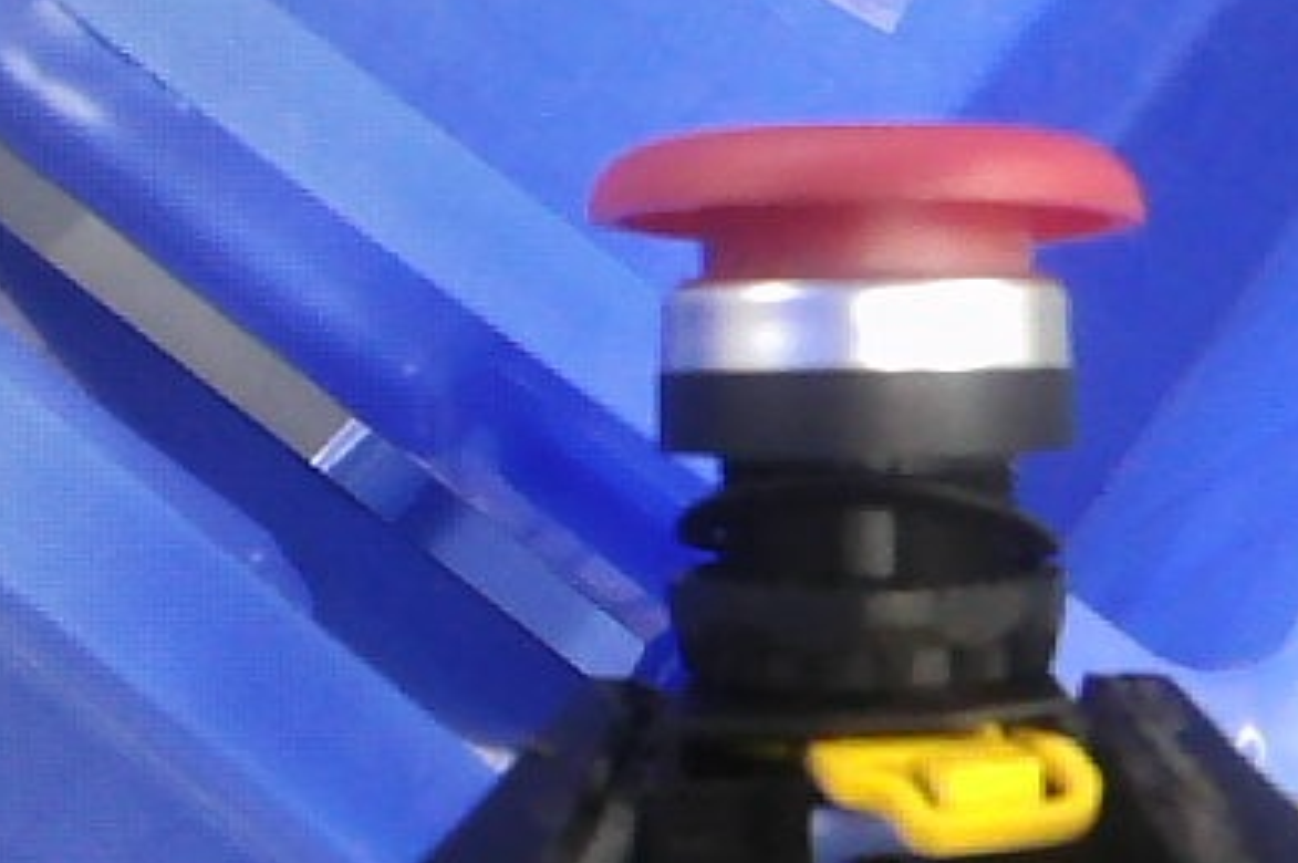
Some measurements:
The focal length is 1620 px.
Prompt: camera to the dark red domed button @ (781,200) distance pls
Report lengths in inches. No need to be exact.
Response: About 4 inches.

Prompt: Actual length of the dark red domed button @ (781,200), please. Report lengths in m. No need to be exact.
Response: I'd guess 0.04 meters.

